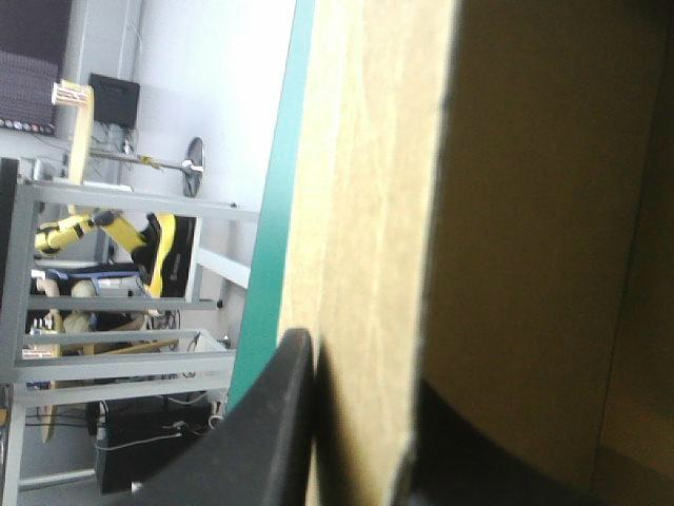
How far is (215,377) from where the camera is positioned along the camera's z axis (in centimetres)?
216.0

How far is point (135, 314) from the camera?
3557mm

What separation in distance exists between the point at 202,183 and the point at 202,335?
119.7 centimetres

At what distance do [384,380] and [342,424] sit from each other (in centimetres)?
1.9

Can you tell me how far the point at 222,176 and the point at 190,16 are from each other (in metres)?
1.699

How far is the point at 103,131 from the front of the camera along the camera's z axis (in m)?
5.340

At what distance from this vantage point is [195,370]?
1980mm

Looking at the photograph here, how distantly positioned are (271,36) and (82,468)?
8.077ft

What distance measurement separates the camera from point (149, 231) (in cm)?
358.3

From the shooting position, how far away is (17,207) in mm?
1530

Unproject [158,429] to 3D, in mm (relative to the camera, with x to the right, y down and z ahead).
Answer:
(-721, 840, 2178)

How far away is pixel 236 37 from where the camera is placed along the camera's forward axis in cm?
332.9

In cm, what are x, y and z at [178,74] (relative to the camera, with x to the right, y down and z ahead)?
(-126.4, -125.5, 429.9)

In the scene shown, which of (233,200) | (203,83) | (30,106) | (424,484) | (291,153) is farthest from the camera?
(30,106)

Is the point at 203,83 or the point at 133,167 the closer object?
the point at 203,83

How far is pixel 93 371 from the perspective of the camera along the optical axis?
1.779 m

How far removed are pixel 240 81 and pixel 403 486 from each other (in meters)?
3.331

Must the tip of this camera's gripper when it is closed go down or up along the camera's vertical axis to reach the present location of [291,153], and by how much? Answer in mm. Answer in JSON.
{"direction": "up", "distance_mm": 113}

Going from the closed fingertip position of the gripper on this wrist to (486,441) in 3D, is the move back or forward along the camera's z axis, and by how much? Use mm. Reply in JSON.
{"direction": "back", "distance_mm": 47}

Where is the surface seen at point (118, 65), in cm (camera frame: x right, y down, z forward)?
(-219.9, -165.8, 539.8)

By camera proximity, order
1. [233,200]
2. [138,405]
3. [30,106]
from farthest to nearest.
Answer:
[30,106]
[233,200]
[138,405]

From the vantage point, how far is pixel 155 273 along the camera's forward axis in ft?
11.271

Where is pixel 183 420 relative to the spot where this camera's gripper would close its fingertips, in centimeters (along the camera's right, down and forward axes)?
(-64.2, 80.0, 213.9)

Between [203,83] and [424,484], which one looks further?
[203,83]

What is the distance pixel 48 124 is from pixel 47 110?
140 millimetres

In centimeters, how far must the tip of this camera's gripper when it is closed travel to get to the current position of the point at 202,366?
200.4

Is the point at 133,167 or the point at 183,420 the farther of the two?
the point at 133,167
